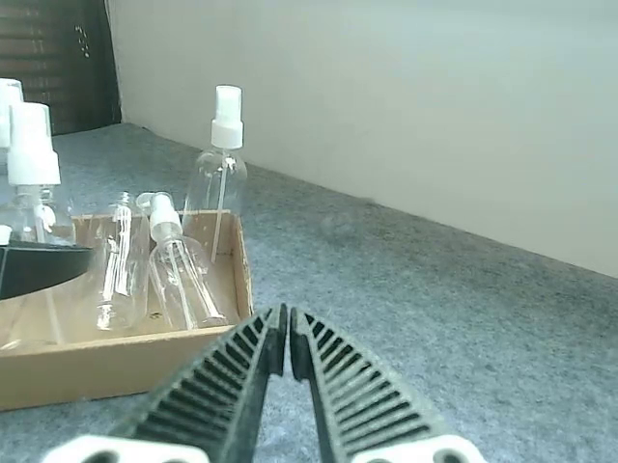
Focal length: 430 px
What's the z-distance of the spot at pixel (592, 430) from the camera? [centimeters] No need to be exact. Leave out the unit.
24
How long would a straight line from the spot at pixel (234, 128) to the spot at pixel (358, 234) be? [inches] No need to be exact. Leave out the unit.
7
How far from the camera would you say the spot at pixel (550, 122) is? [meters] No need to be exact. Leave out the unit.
0.38
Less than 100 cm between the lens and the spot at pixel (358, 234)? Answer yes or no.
Yes.
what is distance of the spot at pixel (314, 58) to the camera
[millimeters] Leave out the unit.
476
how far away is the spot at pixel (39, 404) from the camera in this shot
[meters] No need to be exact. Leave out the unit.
0.23
